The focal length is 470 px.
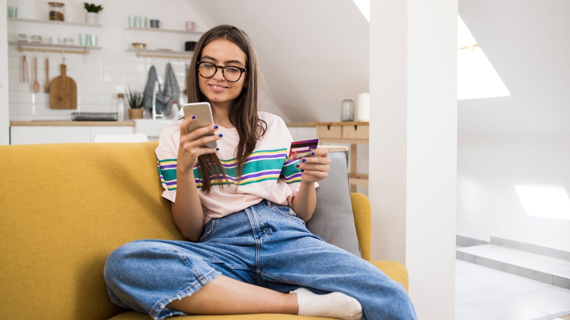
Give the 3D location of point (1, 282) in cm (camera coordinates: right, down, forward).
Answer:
(-63, 27, 105)

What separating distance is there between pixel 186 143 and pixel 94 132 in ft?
10.4

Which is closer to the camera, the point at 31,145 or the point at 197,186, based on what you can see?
the point at 31,145

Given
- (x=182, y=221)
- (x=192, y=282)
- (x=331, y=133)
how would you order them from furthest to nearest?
(x=331, y=133), (x=182, y=221), (x=192, y=282)

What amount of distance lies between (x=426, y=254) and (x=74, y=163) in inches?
51.1

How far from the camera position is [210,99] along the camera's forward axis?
5.13 feet

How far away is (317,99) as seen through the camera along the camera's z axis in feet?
15.5

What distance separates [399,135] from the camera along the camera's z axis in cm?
178

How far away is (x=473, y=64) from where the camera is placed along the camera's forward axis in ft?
11.3

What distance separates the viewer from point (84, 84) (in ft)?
15.9

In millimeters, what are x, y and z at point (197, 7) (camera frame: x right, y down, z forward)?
(-957, -1665, 5156)

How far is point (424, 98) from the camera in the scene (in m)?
1.79

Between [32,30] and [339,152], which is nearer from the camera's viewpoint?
[339,152]

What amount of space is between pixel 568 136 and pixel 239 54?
7.64ft

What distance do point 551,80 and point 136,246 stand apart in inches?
97.1

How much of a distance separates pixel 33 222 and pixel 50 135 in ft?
10.4

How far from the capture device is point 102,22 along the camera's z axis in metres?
4.88

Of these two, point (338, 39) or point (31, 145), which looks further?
point (338, 39)

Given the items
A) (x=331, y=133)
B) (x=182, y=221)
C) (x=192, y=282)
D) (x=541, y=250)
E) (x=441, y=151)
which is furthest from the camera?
(x=331, y=133)

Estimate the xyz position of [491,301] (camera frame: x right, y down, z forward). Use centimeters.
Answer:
(111, 76, 255)

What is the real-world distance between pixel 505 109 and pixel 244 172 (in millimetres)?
2214

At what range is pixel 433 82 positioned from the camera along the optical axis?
1.82 meters

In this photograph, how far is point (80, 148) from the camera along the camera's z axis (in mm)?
1330
